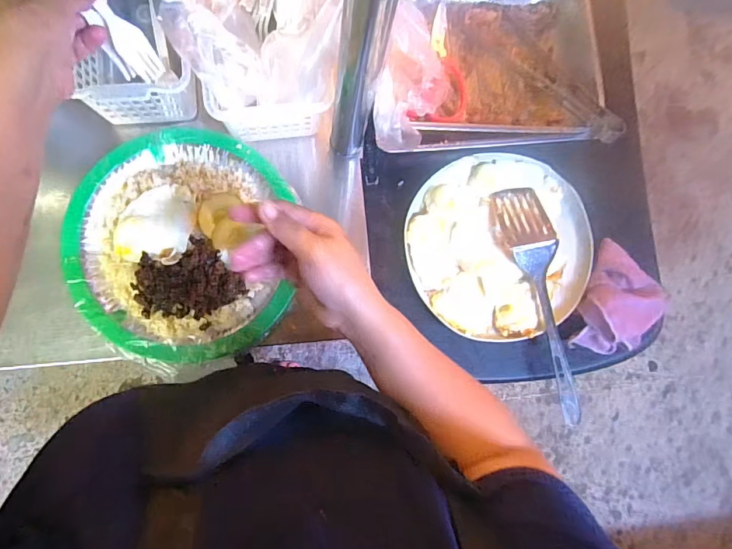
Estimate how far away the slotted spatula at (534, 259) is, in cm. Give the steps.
Endpoints: (489, 195), (579, 422)
True size ≈ 32.6 cm
Size in the image = √((579 - 489)² + (422 - 195)²) = 244 px
Focal length ≈ 430 px
Distance from the camera = focal length × true size / size in the image = 430 × 32.6 / 244 = 57.5 cm
